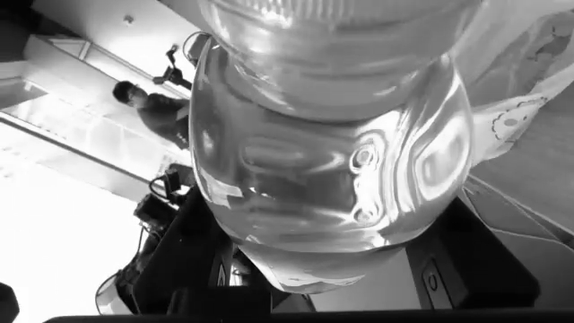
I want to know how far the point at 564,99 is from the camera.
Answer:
It's 42.7 cm away.
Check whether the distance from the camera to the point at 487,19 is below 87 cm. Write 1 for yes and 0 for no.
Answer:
1
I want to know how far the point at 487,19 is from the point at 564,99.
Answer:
Approximately 16.1 cm.
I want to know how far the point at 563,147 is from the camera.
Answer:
40.3 cm, roughly.
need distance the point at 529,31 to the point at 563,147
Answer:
Somewhere around 18.8 cm.
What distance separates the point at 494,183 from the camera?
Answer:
I'd estimate 45.6 cm.
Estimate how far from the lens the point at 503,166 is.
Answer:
That's 45.6 cm.
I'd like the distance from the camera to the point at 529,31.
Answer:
Close to 45.1 cm.
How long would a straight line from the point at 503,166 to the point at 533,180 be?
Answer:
About 4.8 cm.
